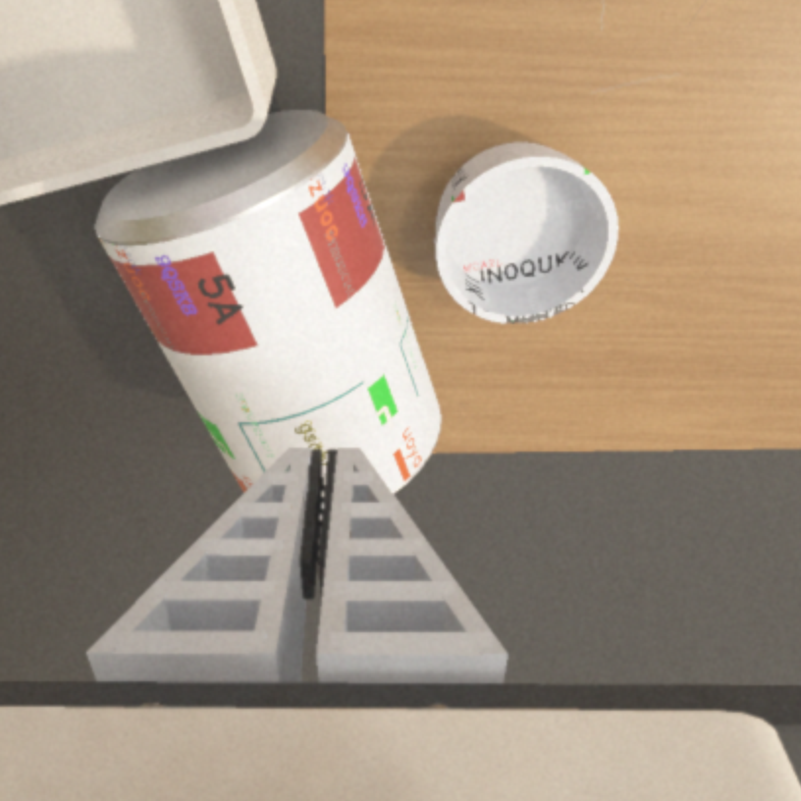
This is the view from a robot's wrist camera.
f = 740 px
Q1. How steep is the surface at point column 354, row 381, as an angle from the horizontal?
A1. 31°

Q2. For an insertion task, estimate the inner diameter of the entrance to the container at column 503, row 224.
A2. 2.1 inches

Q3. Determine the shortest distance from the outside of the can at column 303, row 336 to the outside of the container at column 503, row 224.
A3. 0.6 inches

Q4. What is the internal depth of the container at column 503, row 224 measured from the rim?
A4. 0.7 inches

